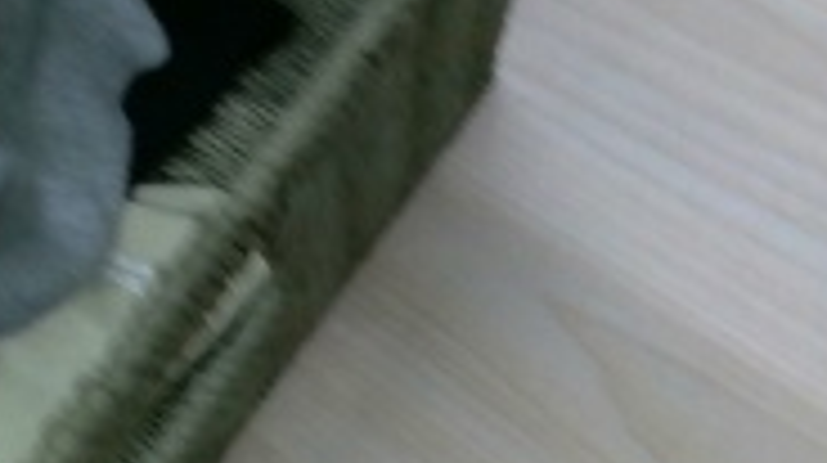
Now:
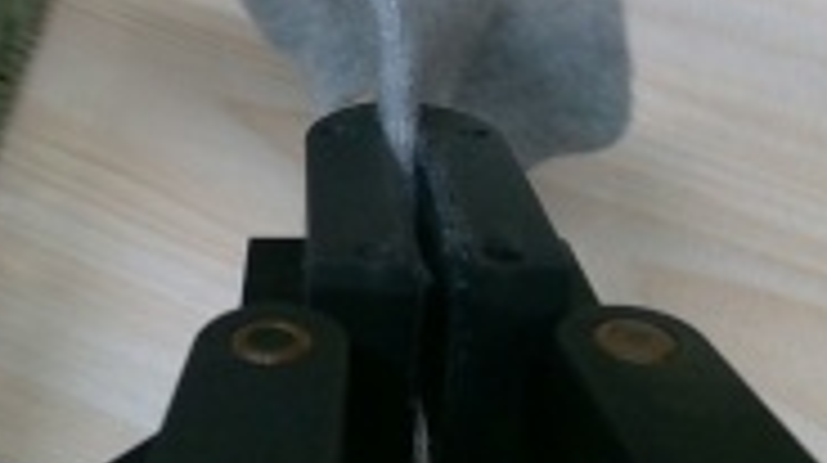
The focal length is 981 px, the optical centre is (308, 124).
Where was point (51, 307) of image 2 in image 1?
[358, 427]
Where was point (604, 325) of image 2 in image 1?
on the gripper
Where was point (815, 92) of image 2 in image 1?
out of view
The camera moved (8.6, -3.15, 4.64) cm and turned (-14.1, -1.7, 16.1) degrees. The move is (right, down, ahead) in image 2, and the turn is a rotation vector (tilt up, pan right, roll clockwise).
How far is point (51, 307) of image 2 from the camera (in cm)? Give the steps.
In image 1: (358, 427)
Lens distortion: small
With the camera's turn undone = (358, 427) rotated by (14.1, 1.7, -16.1) degrees = (430, 152)
Shift in x = 430 - 51 = 379 px
Pixels from centre = 430 - 308 = 122 px
Depth = (focal length · move right - pixels from centre · move ahead) / shift = (981 · 8.6 - 122 · 4.64) / 379 = (8436.6 - 566.08) / 379 = 7870.52 / 379 = 20.8 cm
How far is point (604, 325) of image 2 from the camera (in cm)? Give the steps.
In image 1: it moves with the camera, so can't triangulate
Depth by eye ≈ 7.4 cm
